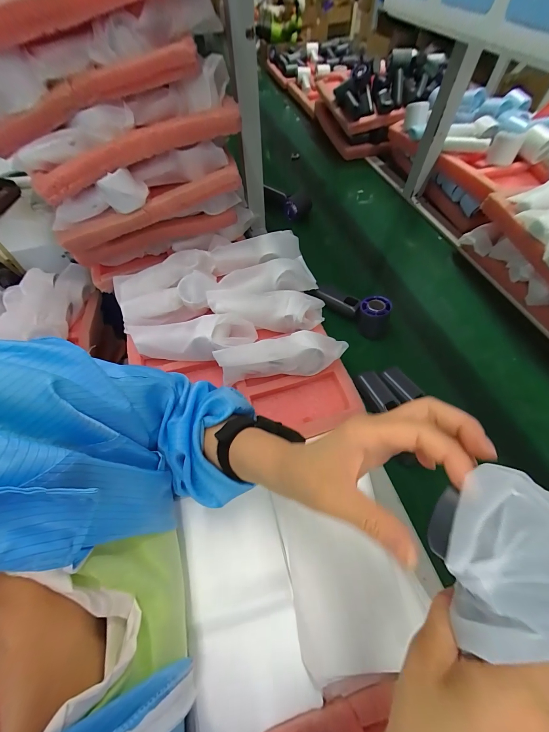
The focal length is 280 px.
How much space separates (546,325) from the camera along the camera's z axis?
1.696 feet

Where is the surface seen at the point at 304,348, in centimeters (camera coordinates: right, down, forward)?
(4.4, -2.5, 41.2)

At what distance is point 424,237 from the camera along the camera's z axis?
825 millimetres

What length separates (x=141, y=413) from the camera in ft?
0.896

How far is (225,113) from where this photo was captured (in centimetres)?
41.6

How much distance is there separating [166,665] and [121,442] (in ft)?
0.603

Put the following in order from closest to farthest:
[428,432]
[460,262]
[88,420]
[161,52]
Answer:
[428,432] < [88,420] < [161,52] < [460,262]

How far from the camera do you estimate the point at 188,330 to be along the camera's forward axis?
44.4cm

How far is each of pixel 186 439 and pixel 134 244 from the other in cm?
45.5

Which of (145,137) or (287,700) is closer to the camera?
(287,700)

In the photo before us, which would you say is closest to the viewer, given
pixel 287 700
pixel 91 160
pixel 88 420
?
pixel 88 420

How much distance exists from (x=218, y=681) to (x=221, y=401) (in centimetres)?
26.7

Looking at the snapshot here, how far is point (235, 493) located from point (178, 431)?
96 mm

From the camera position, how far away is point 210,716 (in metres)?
0.253

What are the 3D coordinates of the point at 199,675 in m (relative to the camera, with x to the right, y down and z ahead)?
(-0.072, 0.299, 0.268)

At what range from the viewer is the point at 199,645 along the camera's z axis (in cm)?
28.1

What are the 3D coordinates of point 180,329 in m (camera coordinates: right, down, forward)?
(-0.152, -0.059, 0.451)

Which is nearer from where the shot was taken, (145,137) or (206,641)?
(206,641)

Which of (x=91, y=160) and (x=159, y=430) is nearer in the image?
(x=159, y=430)

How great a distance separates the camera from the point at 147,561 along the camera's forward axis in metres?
0.249

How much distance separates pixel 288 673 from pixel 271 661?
18 millimetres

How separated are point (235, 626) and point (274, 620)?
1.60 inches

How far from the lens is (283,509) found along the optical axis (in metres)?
0.345
